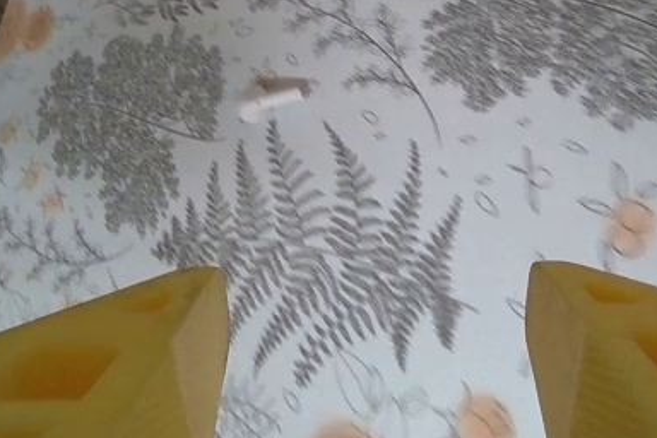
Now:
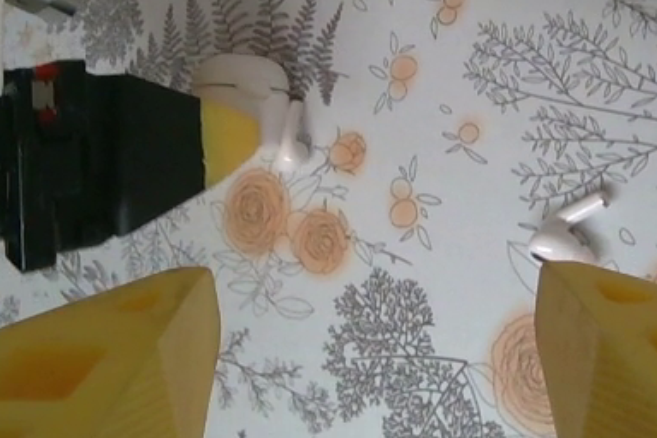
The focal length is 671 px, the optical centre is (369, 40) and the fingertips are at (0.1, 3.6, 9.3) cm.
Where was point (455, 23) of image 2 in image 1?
[641, 255]
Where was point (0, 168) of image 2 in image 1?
out of view
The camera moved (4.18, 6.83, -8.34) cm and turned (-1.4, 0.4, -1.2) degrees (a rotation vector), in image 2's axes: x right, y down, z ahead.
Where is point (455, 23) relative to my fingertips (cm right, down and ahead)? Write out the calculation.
Same point in image 1: (641, 255)
Lens distortion: small
With the camera's turn undone = (641, 255) rotated by (1.4, -0.4, 1.2) degrees = (629, 242)
Shift in y = 242 - 23 = 219 px
Pixels from centre = 242 - 40 = 202 px
Depth = (focal length * move down - pixels from centre * move ahead) / shift = (671 * 6.83 - 202 * (-8.34)) / 219 = (4582.93 - (-1684.68)) / 219 = 6267.61 / 219 = 28.6 cm
Right of the camera = (x - centre x) * depth / focal length = (455 - 369) * 28.6 / 671 = 3.7 cm
Down from the camera = (y - centre y) * depth / focal length = (23 - 40) * 28.6 / 671 = -0.7 cm
From the fingertips = (right, down, depth) - fingertips = (3.7, -0.7, 28.6) - (0.1, 3.6, 9.3) = (3.6, -4.3, 19.3) cm
If I closed now, would that point be between the fingertips? no
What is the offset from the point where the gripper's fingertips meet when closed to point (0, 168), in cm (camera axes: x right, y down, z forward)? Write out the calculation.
Same point in image 1: out of view, so can't triangulate
Depth by eye ≈ 21.4 cm
Right of the camera = (x - centre x) * depth / focal length = (0 - 369) * 21.4 / 671 = -11.8 cm
Down from the camera = (y - centre y) * depth / focal length = (168 - 40) * 21.4 / 671 = 4.1 cm
From the fingertips = (right, down, depth) - fingertips = (-11.8, 4.1, 21.4) - (0.1, 3.6, 9.3) = (-11.9, 0.5, 12.1) cm
If I closed now, would that point be between the fingertips? no
